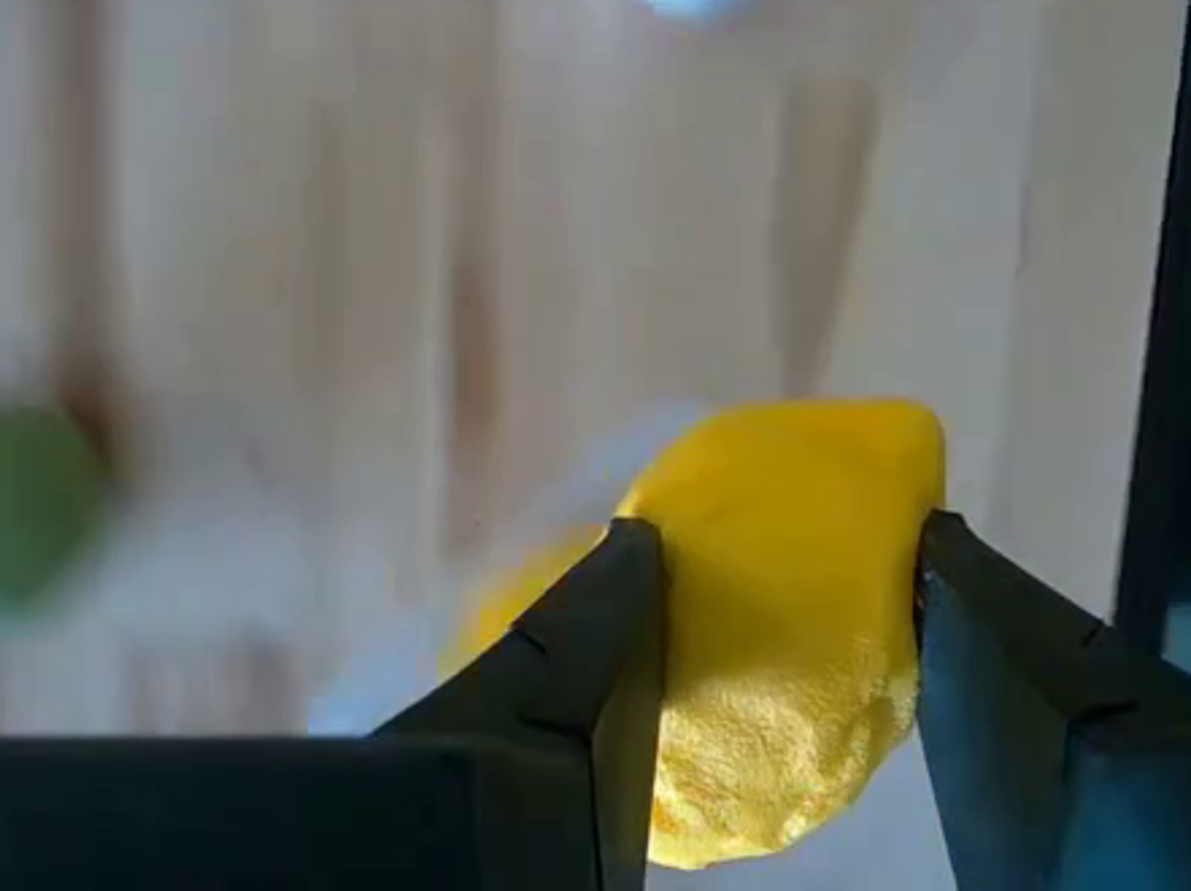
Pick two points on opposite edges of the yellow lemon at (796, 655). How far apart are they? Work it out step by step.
Real size: about 5.3 cm
Edge pixels: (773, 402), (813, 829)
Size in the image = sqrt((813 - 773)^2 + (829 - 402)^2) = 429 px
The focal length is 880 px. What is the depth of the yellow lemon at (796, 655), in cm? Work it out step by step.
Distance from the camera = focal length * real size / size in the image = 880 * 5.3 / 429 = 10.9 cm
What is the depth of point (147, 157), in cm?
22.9
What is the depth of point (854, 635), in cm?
9.7
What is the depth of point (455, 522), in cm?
25.8
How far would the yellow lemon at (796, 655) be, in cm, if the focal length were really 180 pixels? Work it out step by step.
Distance from the camera = focal length * real size / size in the image = 180 * 5.3 / 429 = 2.2 cm
